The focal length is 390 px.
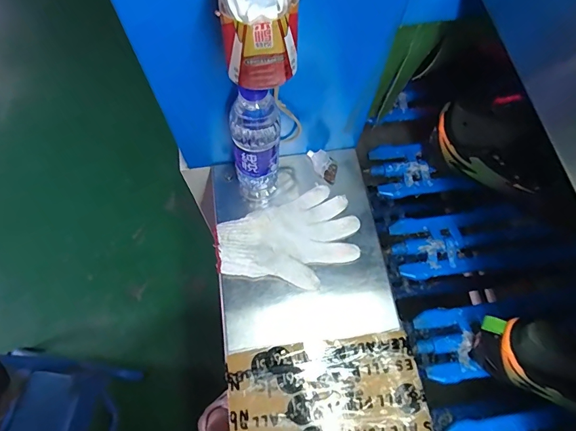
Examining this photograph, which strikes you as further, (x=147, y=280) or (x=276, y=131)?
(x=147, y=280)

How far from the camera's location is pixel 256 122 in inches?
18.85

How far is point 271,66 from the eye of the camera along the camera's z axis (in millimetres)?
341

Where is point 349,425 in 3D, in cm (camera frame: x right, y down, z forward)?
(7.4, 25.6, 49.5)

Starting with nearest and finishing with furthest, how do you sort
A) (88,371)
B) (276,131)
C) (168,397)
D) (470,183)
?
(276,131)
(470,183)
(88,371)
(168,397)

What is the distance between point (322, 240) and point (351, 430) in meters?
0.241

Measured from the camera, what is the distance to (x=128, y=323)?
1.261 metres

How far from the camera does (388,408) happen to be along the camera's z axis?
0.503m

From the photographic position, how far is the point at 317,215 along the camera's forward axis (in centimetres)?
58.8

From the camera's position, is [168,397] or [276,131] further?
[168,397]

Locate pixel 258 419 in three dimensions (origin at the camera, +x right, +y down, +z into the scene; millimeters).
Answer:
(-38, 250, 492)

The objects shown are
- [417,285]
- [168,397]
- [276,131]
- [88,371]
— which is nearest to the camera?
[276,131]

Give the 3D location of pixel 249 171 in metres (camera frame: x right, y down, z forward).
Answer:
(-0.053, -0.061, 0.534)

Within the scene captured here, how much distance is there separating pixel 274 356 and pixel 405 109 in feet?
1.568

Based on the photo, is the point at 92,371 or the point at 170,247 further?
the point at 170,247

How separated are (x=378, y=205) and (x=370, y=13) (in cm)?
48.1

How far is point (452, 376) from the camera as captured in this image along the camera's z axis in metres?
0.551

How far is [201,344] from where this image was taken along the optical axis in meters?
1.249

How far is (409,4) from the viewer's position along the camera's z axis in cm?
38.7

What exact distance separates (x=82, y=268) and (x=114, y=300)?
0.499ft

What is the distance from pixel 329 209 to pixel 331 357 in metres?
0.206

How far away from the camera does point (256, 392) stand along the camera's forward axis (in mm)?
502

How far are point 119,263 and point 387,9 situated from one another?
45.30 inches
